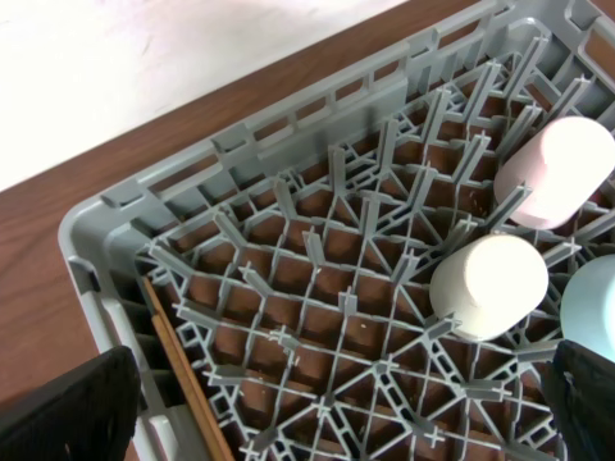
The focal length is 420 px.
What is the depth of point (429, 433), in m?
0.317
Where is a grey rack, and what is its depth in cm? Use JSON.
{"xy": [290, 226], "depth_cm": 39.9}
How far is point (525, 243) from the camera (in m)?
0.285
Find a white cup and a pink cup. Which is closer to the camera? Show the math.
White cup: pixel (488, 281), depth ≈ 27.9 cm
Pink cup: pixel (563, 164), depth ≈ 30.9 cm
Depths: 27.9 < 30.9
Answer: white cup
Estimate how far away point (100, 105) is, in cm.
40.8
